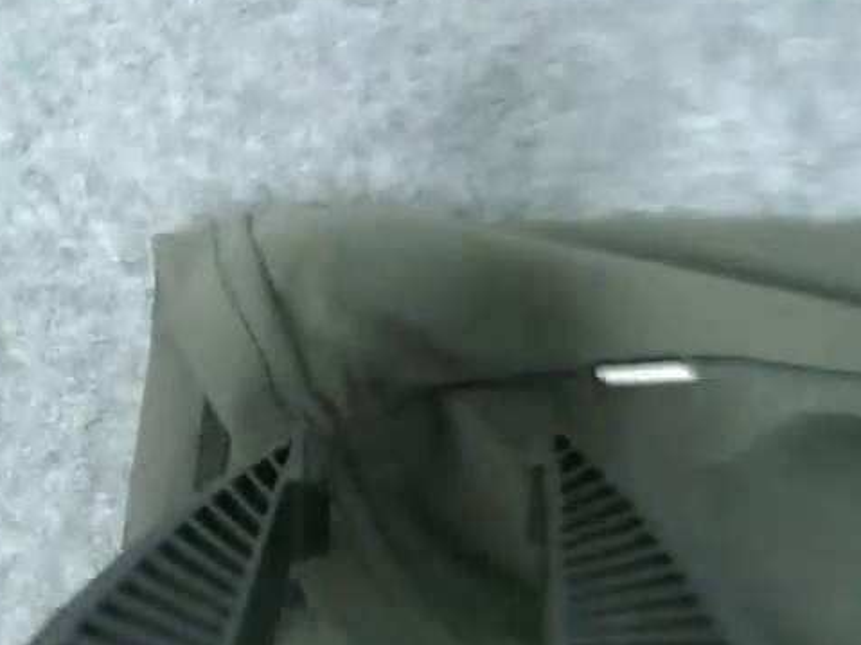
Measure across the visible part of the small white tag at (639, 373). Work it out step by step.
Actual size ≈ 1.8 cm
Endpoints: (595, 376), (696, 371)
Size in pixels = sqrt((696 - 595)^2 + (376 - 371)^2) = 101 px
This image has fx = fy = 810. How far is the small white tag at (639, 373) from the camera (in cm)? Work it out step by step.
Distance from the camera = focal length * actual size / size in pixels = 810 * 1.8 / 101 = 14.4 cm
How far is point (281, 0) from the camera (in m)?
0.19
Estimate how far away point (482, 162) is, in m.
0.18
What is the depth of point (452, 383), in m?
0.15
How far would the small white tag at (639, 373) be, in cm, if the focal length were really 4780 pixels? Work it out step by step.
Distance from the camera = focal length * actual size / size in pixels = 4780 * 1.8 / 101 = 85.2 cm
